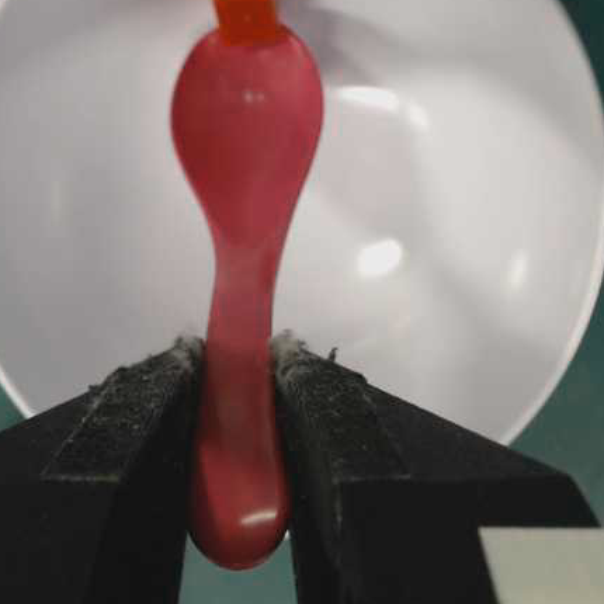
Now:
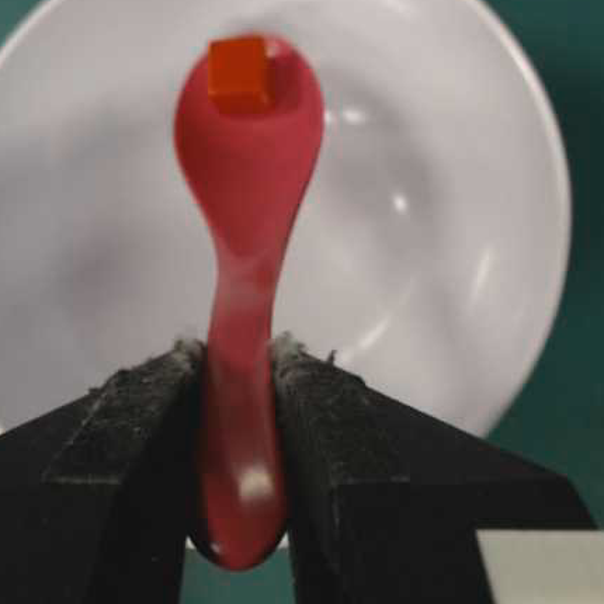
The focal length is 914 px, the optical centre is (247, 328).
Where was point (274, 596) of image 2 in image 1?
hidden
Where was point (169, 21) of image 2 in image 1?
out of view
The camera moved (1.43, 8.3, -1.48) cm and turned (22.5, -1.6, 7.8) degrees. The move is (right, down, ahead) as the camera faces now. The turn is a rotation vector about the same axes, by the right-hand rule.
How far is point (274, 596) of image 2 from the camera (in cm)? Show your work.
Same point in image 1: hidden, so can't triangulate
Depth by eye ≈ 26.6 cm
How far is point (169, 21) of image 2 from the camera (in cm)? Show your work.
Same point in image 1: out of view, so can't triangulate
Depth by eye ≈ 24.8 cm
